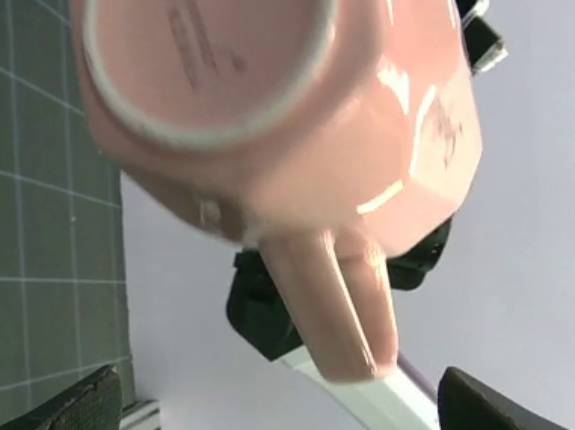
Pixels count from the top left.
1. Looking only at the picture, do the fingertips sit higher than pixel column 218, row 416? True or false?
true
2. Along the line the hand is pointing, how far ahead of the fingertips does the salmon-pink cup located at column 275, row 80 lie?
approximately 6 mm
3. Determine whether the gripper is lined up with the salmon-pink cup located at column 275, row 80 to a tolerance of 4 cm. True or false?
false
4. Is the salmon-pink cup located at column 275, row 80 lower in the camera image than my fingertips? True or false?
false
